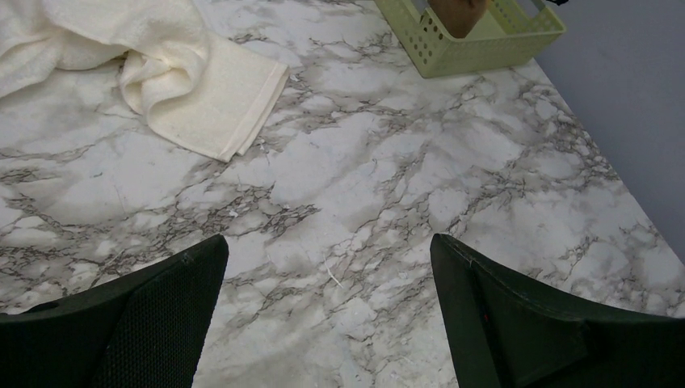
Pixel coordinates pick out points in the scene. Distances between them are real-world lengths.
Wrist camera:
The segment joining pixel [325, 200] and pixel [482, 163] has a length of 0.253 m.
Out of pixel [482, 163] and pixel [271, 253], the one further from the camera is pixel [482, 163].
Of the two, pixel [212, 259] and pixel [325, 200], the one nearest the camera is pixel [212, 259].
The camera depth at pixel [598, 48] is 0.628 m.
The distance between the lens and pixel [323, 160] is 0.416 m.
